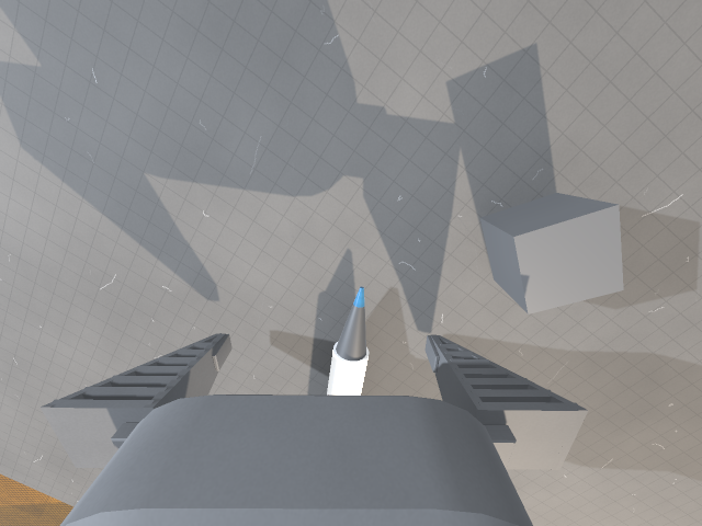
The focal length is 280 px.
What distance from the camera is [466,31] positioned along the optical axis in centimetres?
9.8

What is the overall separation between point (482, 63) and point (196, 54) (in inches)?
4.25

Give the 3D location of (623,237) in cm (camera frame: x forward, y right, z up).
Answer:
(11.9, 11.8, 1.1)

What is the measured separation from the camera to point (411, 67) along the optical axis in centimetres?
10.3

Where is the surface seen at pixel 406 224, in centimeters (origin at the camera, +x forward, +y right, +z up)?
(12.4, 2.5, 1.8)

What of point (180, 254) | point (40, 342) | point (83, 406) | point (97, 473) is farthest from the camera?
point (97, 473)

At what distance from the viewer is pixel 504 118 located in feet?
0.350

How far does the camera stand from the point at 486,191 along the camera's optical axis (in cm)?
11.7

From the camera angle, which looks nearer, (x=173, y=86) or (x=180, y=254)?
(x=173, y=86)

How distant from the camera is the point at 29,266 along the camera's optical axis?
0.148m

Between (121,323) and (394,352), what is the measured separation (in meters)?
0.155

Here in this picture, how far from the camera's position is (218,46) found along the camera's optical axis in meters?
0.105

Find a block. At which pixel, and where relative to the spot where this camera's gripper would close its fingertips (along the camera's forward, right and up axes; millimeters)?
(555,251), offset (-47, 80, 44)

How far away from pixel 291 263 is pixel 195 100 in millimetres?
78

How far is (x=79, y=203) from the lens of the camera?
0.132 meters

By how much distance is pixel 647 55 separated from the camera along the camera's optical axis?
0.097 meters

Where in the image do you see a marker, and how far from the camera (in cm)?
(350, 353), 13.2 cm

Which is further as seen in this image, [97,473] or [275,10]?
[97,473]

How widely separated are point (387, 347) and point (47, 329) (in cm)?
19.9
